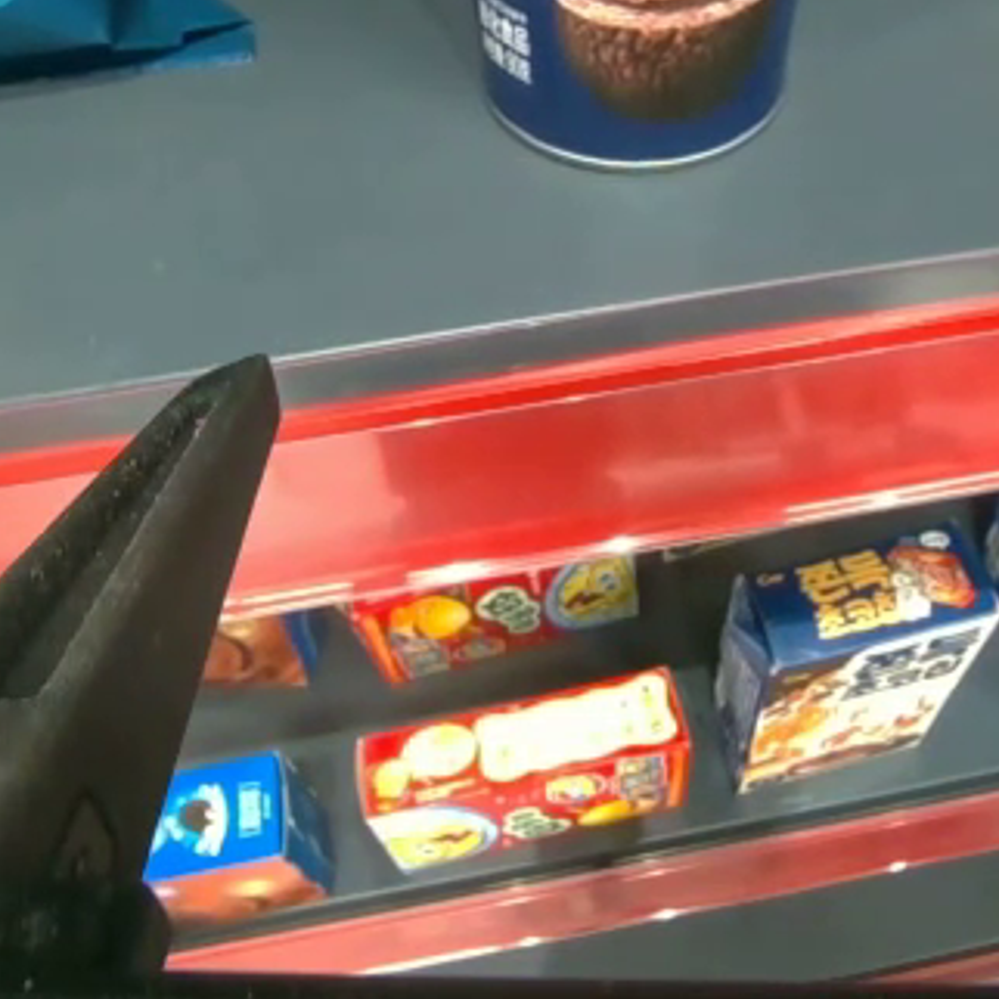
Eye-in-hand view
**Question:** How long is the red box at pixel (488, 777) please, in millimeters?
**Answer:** 148 millimeters.

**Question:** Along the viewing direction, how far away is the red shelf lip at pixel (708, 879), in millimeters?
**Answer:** 518 millimeters.

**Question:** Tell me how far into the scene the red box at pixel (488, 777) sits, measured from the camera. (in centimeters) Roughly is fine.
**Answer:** 45 centimeters.

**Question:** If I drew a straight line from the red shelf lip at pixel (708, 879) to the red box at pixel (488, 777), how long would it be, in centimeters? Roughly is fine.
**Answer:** 14 centimeters.

